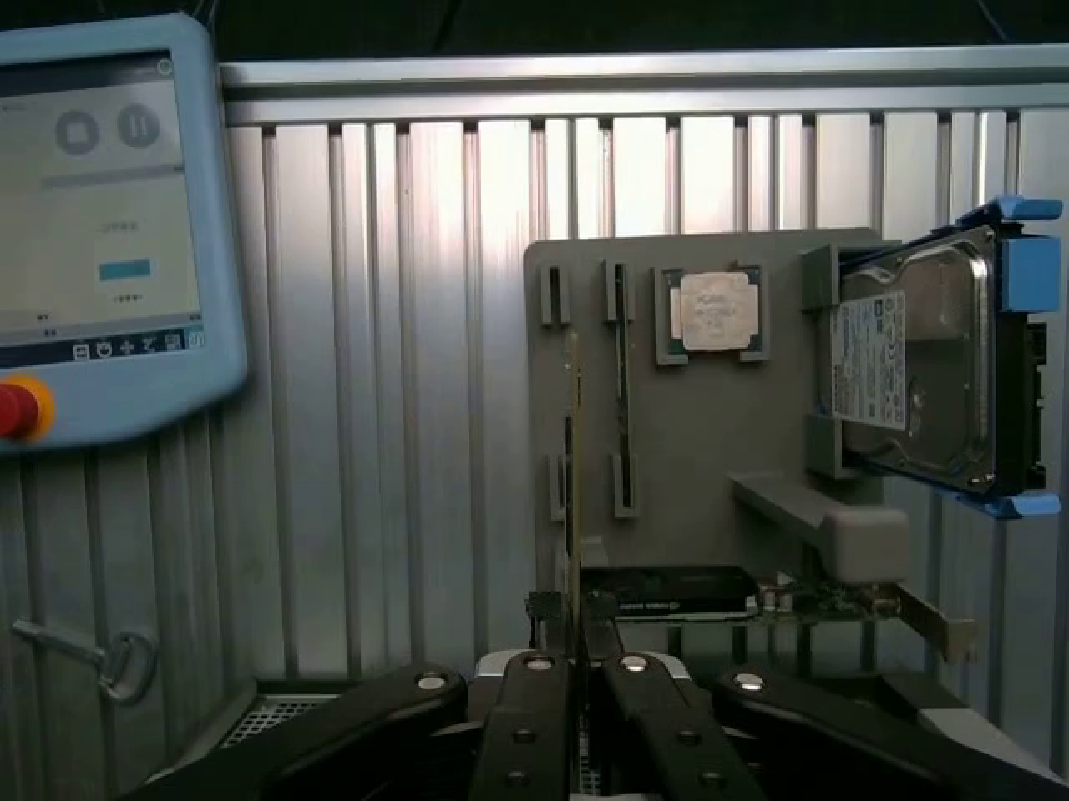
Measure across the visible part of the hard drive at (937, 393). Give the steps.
Real size ≈ 10.2 cm
Edges: (937, 236), (937, 483)
Apparent size = 483 - 236 = 247 px
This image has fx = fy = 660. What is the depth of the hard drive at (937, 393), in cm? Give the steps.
Distance from the camera = focal length × real size / apparent size = 660 × 10.2 / 247 = 27.3 cm
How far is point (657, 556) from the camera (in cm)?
38.5
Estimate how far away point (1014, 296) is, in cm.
22.9
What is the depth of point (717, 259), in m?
0.37
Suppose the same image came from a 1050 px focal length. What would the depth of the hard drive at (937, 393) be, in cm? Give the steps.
Distance from the camera = focal length × real size / apparent size = 1050 × 10.2 / 247 = 43.4 cm
